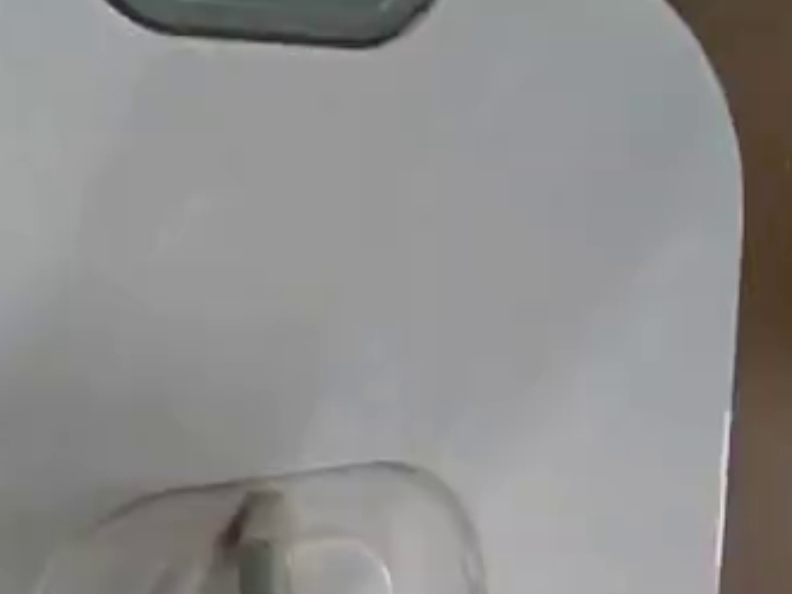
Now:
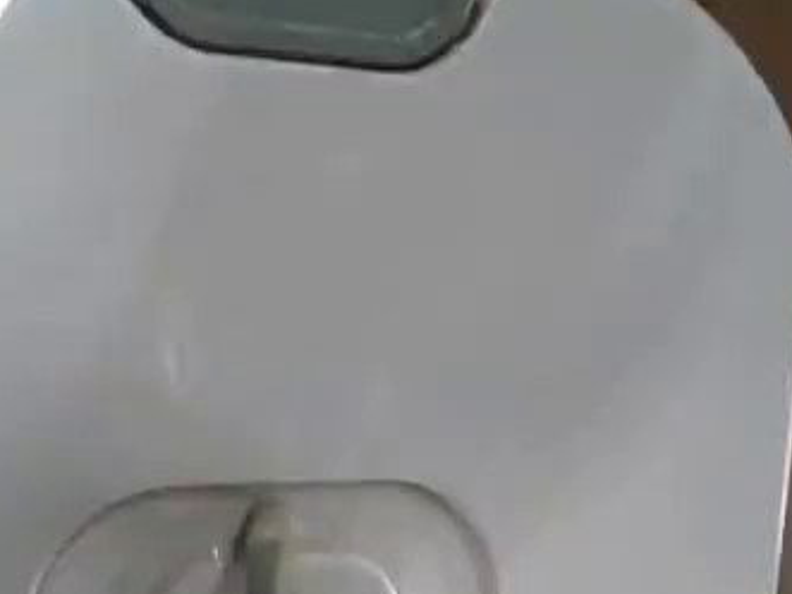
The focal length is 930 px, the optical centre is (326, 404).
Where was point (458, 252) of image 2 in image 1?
out of view
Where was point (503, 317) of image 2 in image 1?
out of view
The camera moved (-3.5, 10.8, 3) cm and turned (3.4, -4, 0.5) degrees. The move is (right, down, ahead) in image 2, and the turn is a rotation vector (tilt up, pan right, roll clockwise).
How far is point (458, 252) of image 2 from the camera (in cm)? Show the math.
Same point in image 1: out of view, so can't triangulate
Estimated depth ≈ 17.4 cm
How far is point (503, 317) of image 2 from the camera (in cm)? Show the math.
Same point in image 1: out of view, so can't triangulate
Estimated depth ≈ 17.9 cm
